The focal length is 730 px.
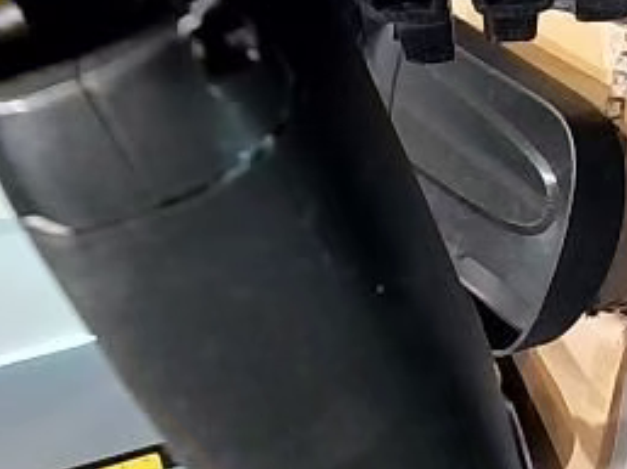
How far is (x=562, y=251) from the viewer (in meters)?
0.30

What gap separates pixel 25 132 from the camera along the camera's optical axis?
0.182 feet

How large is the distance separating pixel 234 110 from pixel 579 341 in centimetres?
39.6

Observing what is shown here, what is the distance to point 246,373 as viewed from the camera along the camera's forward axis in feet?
0.21

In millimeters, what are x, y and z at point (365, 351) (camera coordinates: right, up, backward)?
(4, -10, -62)

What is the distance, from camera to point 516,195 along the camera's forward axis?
367 mm

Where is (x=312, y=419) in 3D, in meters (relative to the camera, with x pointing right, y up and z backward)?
(0.000, -0.016, -0.065)

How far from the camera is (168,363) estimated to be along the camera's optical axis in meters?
0.06

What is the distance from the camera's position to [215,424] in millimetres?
66

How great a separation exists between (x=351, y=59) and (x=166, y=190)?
1.9cm

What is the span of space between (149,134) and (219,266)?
0.036 feet

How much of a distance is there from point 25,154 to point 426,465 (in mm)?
43

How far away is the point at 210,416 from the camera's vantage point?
0.216 ft

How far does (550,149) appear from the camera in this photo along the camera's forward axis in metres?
0.32

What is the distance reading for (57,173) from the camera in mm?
56

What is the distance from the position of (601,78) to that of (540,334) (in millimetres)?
123

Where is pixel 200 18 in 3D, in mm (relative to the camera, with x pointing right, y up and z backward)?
(-8, 15, -53)

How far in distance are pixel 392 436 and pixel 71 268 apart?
30 millimetres
